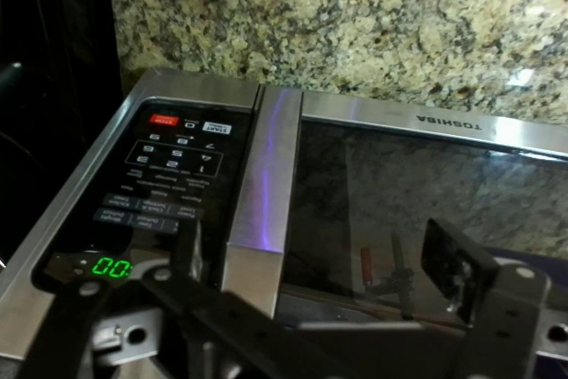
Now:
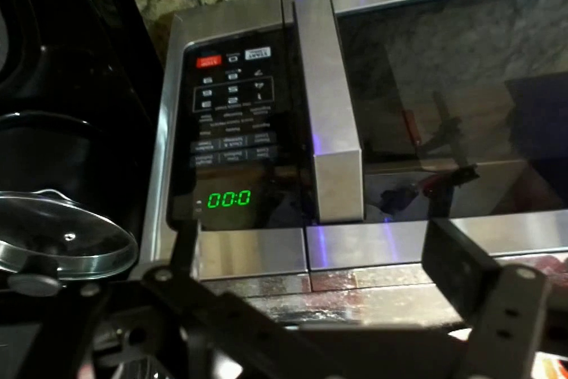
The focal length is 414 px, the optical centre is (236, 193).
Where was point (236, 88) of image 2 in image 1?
[181, 153]
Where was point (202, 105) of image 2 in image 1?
[138, 159]
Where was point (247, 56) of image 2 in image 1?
[205, 127]
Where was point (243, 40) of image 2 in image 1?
[207, 112]
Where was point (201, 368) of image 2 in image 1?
on the gripper
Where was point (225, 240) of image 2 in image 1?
hidden
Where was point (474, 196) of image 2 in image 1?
hidden
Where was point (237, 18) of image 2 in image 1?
[210, 92]
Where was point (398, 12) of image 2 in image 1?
[368, 136]
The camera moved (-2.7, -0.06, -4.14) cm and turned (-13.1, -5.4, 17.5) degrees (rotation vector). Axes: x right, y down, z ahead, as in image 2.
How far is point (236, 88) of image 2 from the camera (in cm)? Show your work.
Match in image 1: (181, 153)
Lens distortion: small
Corrected for the turn = (181, 153) rotated by (13.1, 5.4, -17.5) degrees = (194, 69)
Shift in x = 194 - 236 = -42 px
Pixels from centre = 194 - 236 = -42 px
Depth = (focal length × move right - pixels from centre × move ahead) / shift = (414 × (-2.7) - (-42) × (-4.14)) / (-42) = (-1117.8 - 173.88) / (-42) = -1291.68 / (-42) = 30.8 cm
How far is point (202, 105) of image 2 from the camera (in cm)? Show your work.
Match in image 1: (138, 159)
Lens distortion: small
Corrected for the turn = (138, 159) rotated by (13.1, 5.4, -17.5) degrees = (155, 90)
Shift in x = 155 - 202 = -47 px
Pixels from centre = 155 - 236 = -81 px
Depth = (focal length × move right - pixels from centre × move ahead) / shift = (414 × (-2.7) - (-81) × (-4.14)) / (-47) = (-1117.8 - 335.34) / (-47) = -1453.14 / (-47) = 30.9 cm
